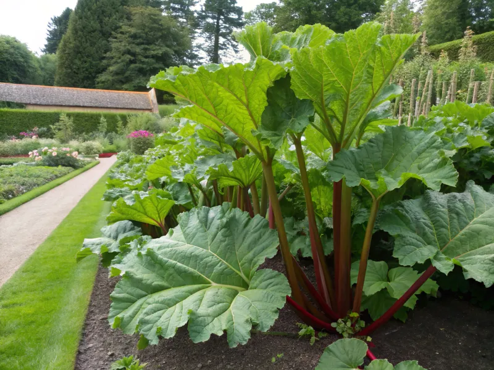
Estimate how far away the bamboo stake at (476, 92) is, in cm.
564.6
